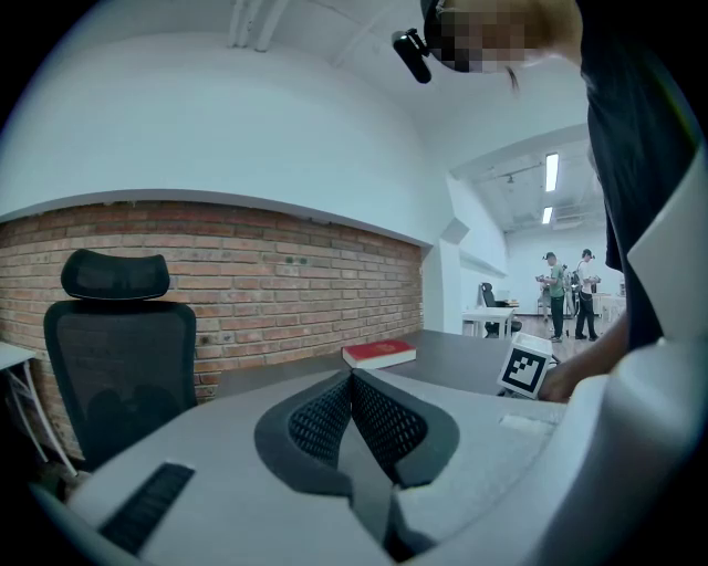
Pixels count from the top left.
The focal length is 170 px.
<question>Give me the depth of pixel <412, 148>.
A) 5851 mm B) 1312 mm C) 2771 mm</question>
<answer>B</answer>
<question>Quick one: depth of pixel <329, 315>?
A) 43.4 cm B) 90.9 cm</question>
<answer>B</answer>
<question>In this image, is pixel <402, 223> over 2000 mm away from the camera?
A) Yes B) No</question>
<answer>B</answer>
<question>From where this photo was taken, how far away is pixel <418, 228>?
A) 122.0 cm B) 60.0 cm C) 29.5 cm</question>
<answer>A</answer>
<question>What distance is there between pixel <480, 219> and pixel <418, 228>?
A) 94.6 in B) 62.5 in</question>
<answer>A</answer>
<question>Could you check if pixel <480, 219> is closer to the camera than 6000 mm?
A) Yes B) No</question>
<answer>A</answer>
